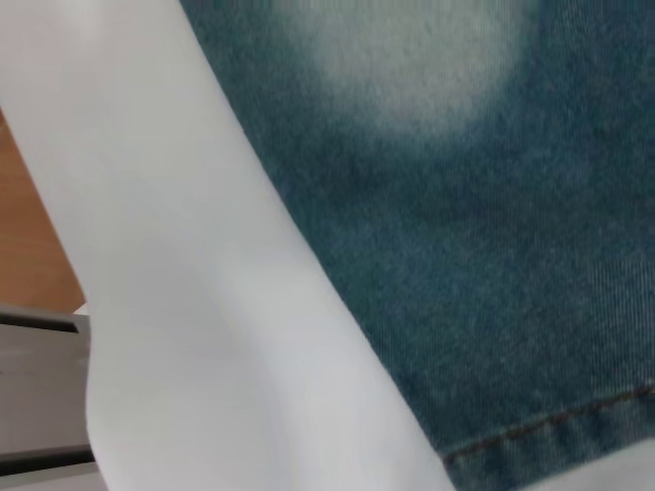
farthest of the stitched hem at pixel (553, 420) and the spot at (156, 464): spot at (156, 464)
